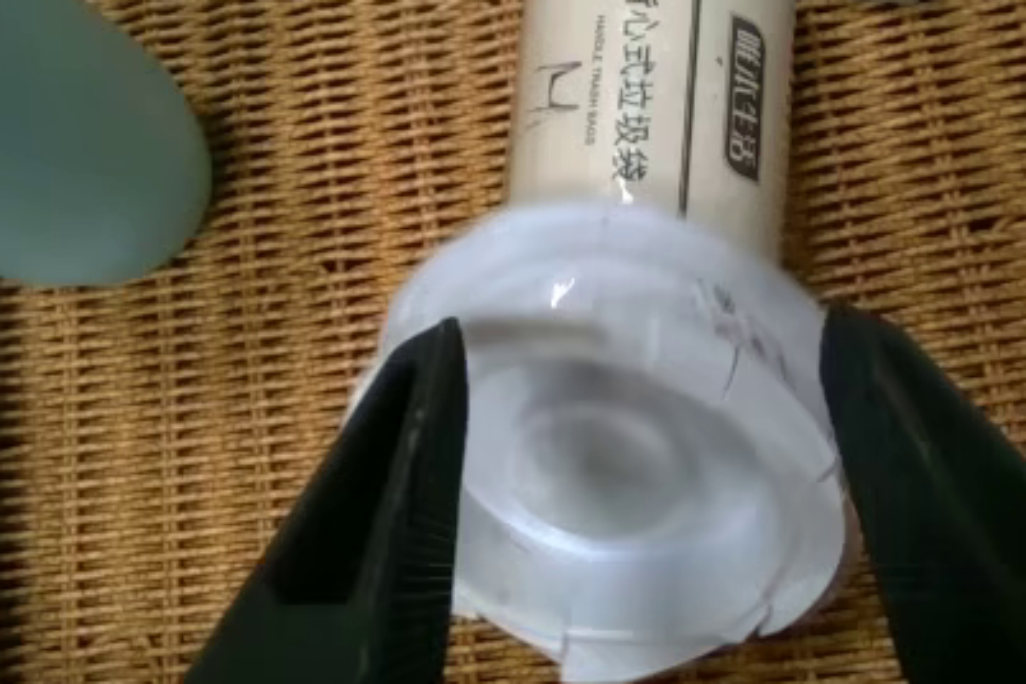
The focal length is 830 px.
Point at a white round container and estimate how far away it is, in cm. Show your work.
Position in the image: (652, 539)
Edges: (565, 204), (696, 658)
Size in pixels = sqrt((696 - 565)^2 + (658 - 204)^2) = 473 px
Physical size: about 9.8 cm
Depth = focal length * physical size / size in pixels = 830 * 9.8 / 473 = 17.2 cm
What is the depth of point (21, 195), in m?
0.186
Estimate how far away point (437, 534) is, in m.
0.099
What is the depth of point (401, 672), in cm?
7.8
